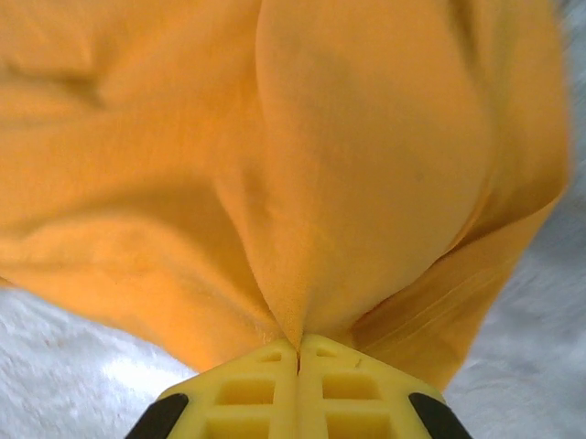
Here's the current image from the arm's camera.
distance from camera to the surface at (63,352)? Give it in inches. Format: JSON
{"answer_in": 7.8}

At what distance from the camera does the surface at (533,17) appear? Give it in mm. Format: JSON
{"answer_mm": 174}

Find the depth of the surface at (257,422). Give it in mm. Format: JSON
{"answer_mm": 58}

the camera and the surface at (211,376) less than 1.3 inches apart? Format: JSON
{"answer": false}

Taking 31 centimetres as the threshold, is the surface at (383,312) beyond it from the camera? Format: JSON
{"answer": false}

